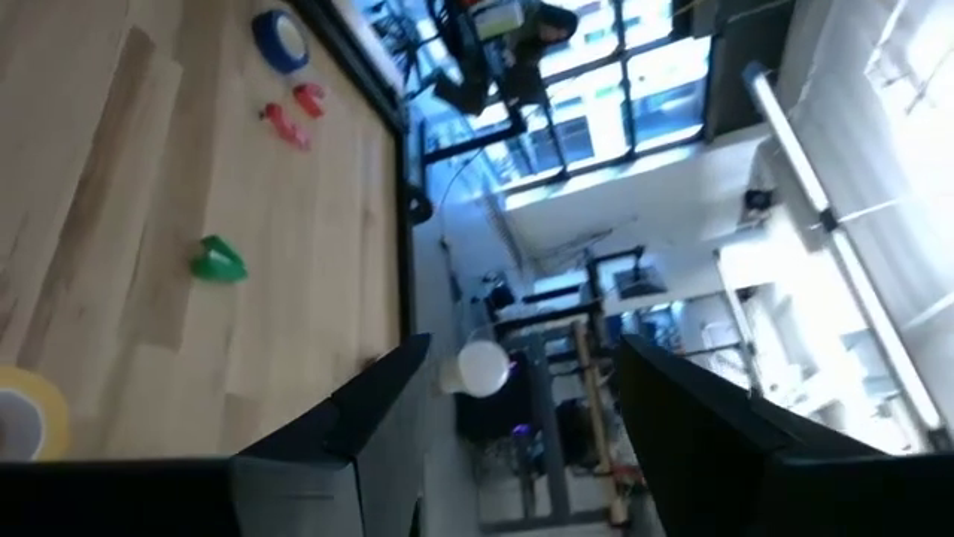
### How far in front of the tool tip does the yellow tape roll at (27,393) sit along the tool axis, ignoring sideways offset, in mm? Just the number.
91

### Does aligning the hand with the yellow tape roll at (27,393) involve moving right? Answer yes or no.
No.

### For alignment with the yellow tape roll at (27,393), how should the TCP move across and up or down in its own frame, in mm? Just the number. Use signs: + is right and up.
(-223, -76)

